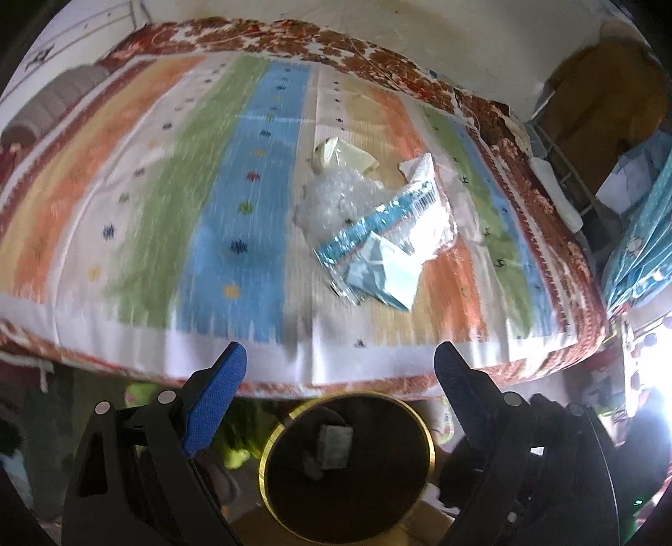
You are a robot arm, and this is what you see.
1. Could you work out the distance between the striped cloth at 168,210 and pixel 292,342?
My estimate is 23.0 centimeters.
2. As seen in the photo, which lies farther from the camera: the yellowish scrap at 336,153 or the white paper scrap at 420,168?
That would be the white paper scrap.
3. Need depth of the striped cloth at 168,210 from the camera.
27.0 centimeters from the camera.
4. Are the camera and pixel 242,256 separated by more than 20 centimeters?
yes
